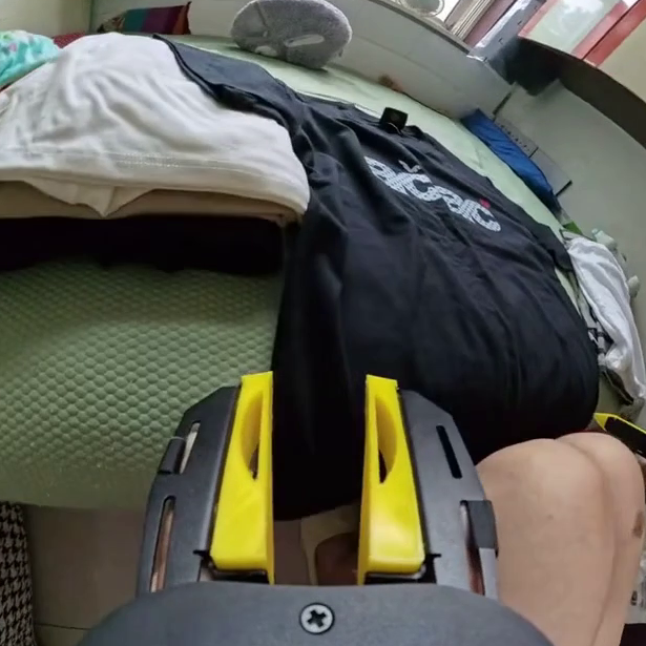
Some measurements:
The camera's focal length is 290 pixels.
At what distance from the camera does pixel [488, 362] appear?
28.1 centimetres, roughly.
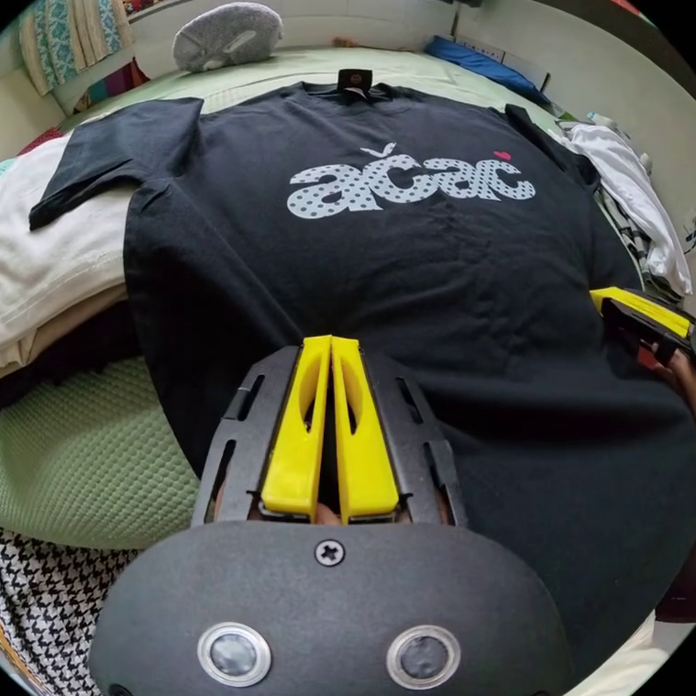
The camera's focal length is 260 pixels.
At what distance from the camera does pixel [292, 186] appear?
21.6 centimetres, roughly.
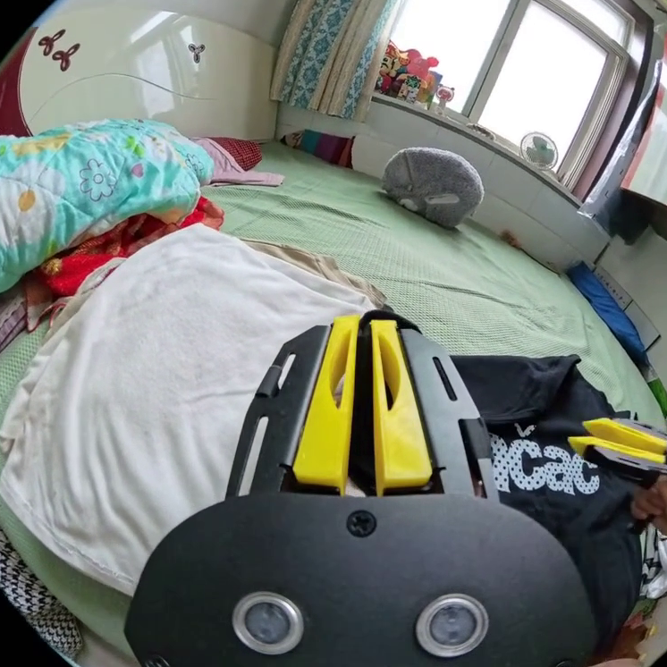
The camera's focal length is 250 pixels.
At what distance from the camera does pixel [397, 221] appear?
79.8 centimetres, roughly.
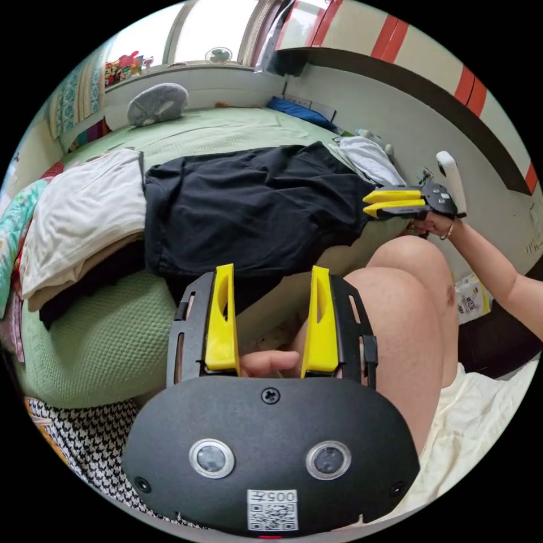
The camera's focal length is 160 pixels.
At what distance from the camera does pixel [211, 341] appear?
7.0 centimetres, roughly.
